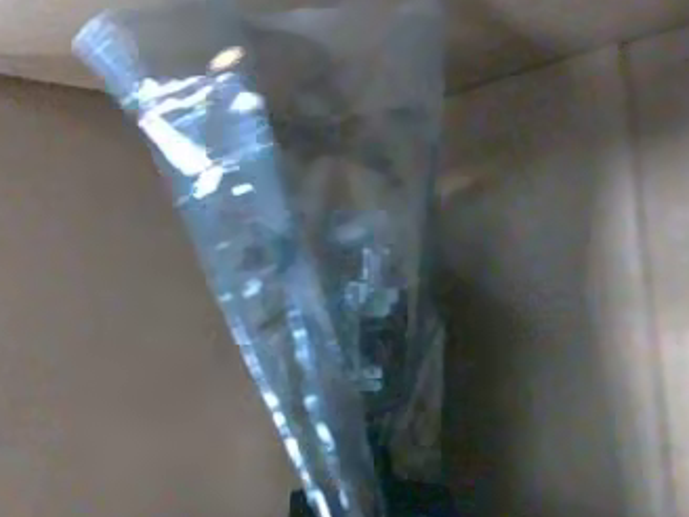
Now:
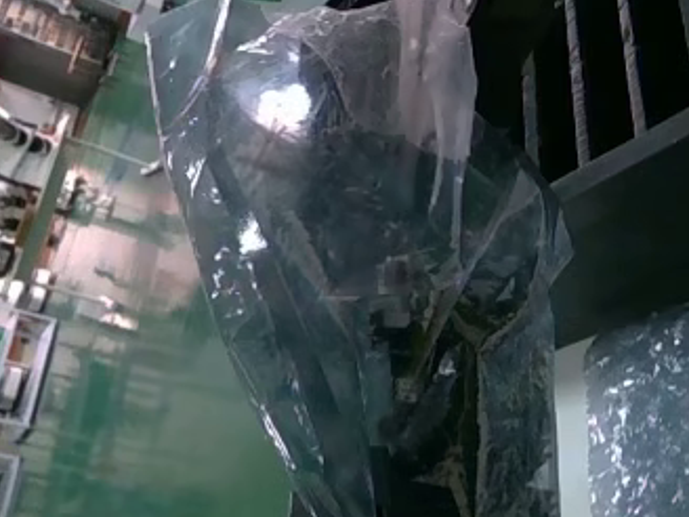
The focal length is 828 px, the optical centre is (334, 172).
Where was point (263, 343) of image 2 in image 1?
moved
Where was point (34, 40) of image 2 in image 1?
out of view
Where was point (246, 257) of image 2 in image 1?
moved
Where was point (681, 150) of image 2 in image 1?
out of view
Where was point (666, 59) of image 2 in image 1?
out of view
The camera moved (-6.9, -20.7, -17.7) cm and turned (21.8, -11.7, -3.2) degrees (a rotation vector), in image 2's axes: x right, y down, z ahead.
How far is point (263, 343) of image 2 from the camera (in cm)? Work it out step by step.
Match in image 1: it moved, so can't triangulate
Depth ≈ 14.8 cm
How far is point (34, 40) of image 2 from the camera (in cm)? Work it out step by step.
Match in image 1: out of view, so can't triangulate
Depth ≈ 694.6 cm
